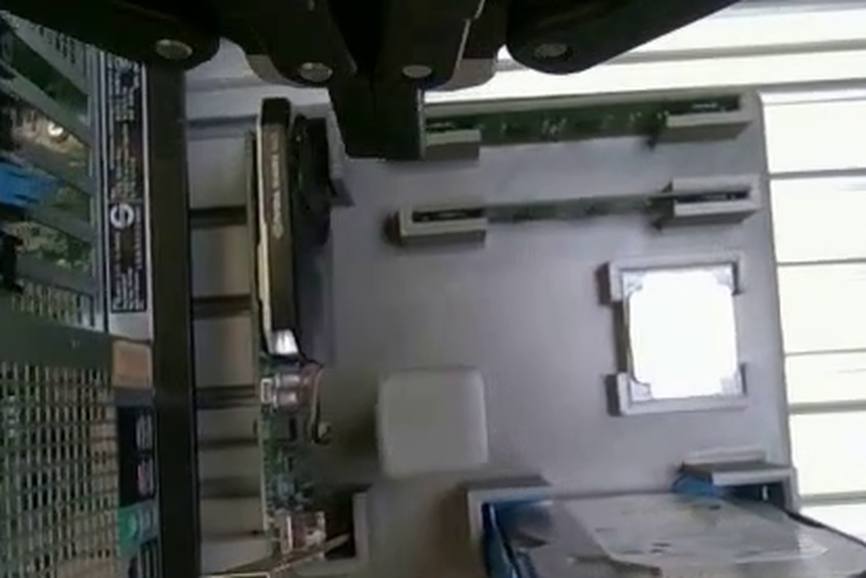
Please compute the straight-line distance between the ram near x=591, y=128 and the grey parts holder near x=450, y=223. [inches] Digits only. 2.9
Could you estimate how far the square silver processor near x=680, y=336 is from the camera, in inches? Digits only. 13.3
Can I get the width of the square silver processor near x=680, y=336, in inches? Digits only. 1.9
